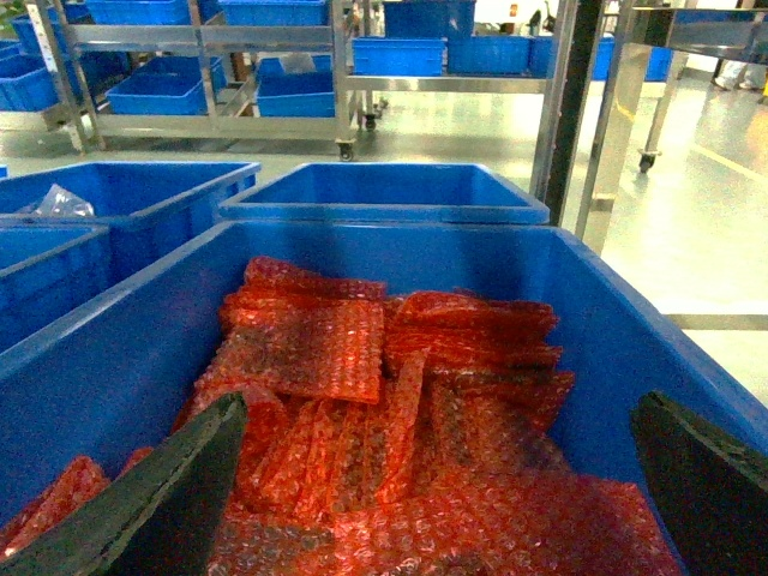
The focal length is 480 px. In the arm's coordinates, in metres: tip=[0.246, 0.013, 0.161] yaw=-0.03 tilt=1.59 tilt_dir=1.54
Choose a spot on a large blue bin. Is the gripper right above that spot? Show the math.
Large blue bin: at (97, 384)
Where the gripper would land: below the picture
Offset right in the picture ≈ -0.183 m
Offset up in the picture ≈ 0.144 m
Picture right, in the arm's axes = (cos(yaw), sin(yaw)) = (cos(-0.03), sin(-0.03)) = (1.000, -0.030)
Picture up, in the arm's axes = (-sin(yaw), cos(yaw)) = (0.030, 1.000)
Move = offset right × picture right + offset up × picture up = -0.183 × (1.000, -0.030) + 0.144 × (0.030, 1.000) = (-0.179, 0.149) m
New position = tip + move = (0.246, 0.013) + (-0.179, 0.149) = (0.067, 0.162) m
Length of the move = √((-0.179)² + 0.149²) = 0.233 m
Lined up (within 0.02 m)? 0.233 ≥ 0.02, so no
